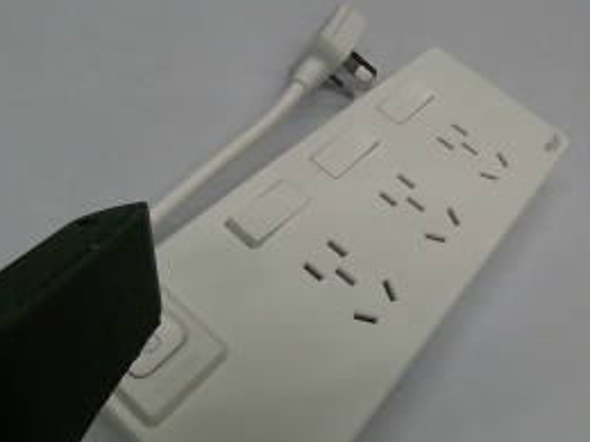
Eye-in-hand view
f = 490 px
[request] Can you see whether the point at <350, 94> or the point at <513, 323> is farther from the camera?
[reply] the point at <350, 94>
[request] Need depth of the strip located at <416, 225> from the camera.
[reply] 18.1 centimeters
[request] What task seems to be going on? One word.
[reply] Pressing
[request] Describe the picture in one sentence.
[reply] A dark gripper finger reaches over a button on a white power strip with three switches and several sockets, with its cord and plug lying beside it on a pale surface.
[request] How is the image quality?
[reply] Dim, slightly soft and grainy
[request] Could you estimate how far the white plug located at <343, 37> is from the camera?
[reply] 22.1 centimeters
